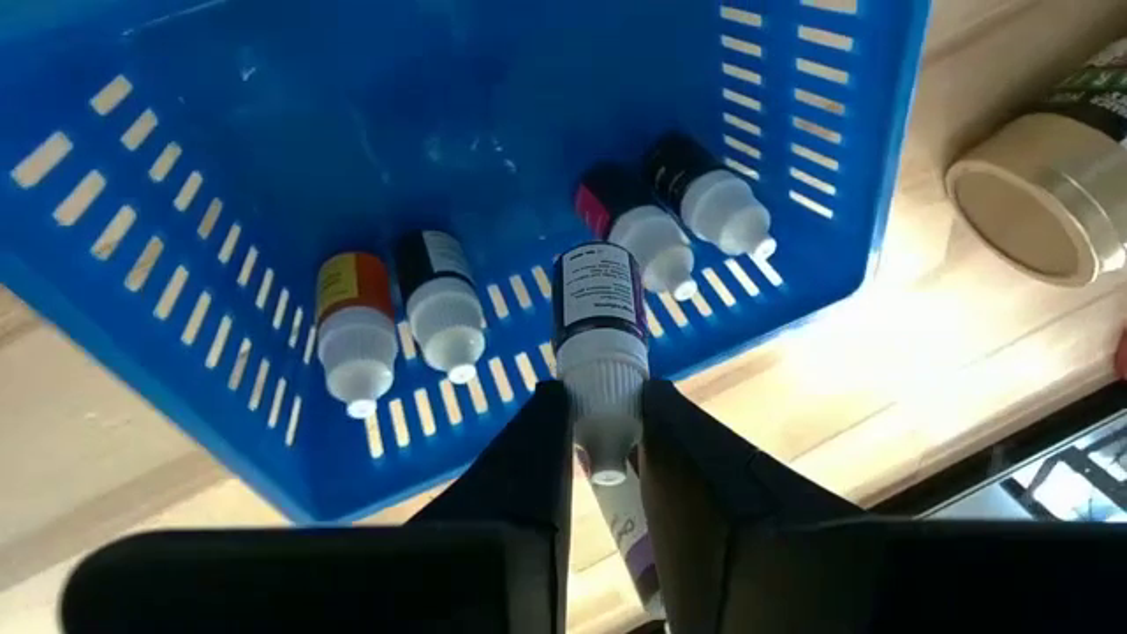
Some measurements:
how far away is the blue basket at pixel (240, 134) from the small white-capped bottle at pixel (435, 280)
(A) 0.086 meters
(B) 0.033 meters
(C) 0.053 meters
(C) 0.053 meters
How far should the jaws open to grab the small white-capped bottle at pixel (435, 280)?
0.016 meters.
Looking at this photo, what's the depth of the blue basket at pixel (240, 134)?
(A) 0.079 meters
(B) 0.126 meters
(B) 0.126 meters
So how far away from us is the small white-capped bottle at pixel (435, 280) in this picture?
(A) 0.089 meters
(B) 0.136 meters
(B) 0.136 meters
